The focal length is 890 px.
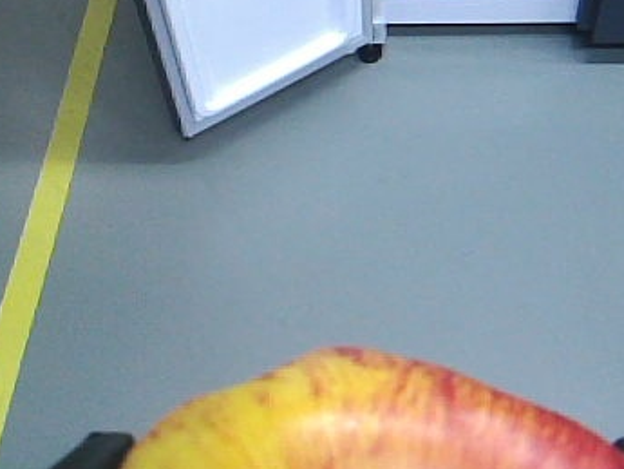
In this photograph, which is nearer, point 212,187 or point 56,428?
point 56,428

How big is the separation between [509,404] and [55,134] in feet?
5.206

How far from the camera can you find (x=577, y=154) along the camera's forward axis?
4.841ft

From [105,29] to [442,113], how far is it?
0.669 m

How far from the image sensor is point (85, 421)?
1.273 metres

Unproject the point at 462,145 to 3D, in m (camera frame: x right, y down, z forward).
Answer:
(0.254, -0.151, 1.507)

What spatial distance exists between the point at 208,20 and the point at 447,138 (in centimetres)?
44.2

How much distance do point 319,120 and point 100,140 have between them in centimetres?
37.9

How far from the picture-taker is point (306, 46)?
1.528m

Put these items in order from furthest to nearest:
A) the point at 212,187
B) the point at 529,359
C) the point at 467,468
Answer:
the point at 212,187 → the point at 529,359 → the point at 467,468

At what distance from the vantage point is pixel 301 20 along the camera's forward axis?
1.481 m

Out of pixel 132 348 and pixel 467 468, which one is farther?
pixel 132 348

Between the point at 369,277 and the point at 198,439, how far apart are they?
127.8 cm

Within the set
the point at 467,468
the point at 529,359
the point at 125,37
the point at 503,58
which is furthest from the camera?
the point at 125,37

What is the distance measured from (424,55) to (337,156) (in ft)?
0.941

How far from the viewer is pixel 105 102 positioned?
1639 mm

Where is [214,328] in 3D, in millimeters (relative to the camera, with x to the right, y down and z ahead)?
(-145, 141, 1339)

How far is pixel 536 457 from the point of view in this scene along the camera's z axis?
9.0 cm

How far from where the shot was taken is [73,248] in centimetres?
145.1

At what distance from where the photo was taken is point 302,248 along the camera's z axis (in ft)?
4.627

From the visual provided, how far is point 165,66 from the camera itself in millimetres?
1374

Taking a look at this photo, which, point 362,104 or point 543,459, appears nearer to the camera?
point 543,459

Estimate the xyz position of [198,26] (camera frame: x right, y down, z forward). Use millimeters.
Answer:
(-167, -308, 1359)
